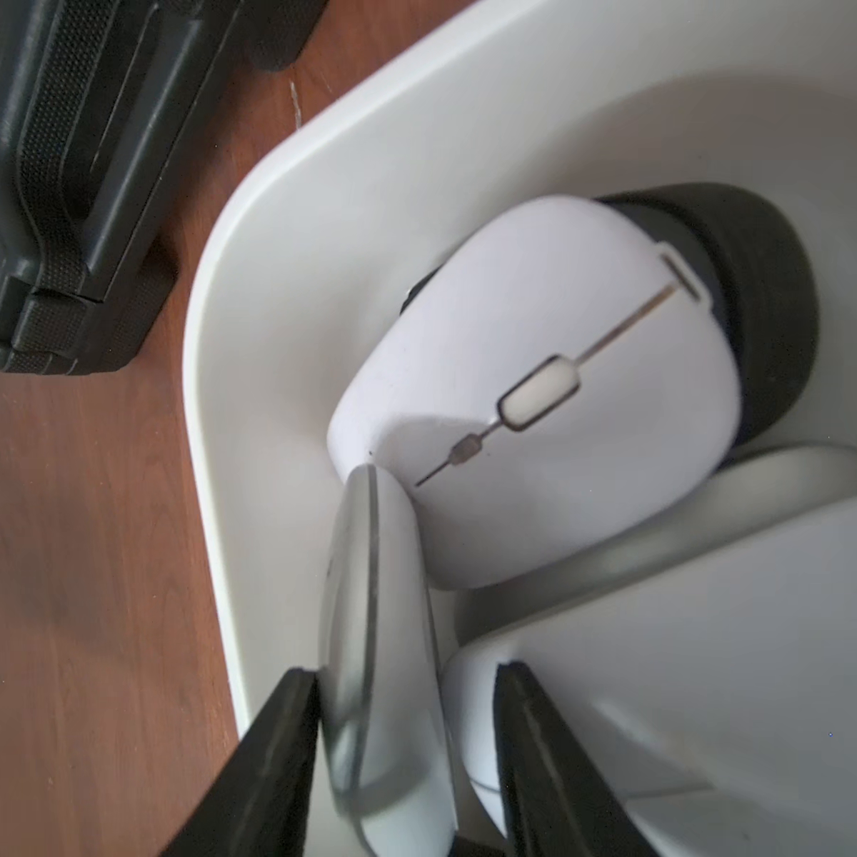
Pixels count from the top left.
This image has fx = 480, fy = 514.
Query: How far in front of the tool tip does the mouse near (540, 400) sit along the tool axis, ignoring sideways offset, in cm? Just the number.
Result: 1.6
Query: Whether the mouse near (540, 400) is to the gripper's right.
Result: Yes.
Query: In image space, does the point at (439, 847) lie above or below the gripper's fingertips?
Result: Below.
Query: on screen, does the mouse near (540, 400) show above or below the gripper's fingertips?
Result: Above.
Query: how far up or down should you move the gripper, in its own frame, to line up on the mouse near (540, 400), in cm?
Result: 5.3 up
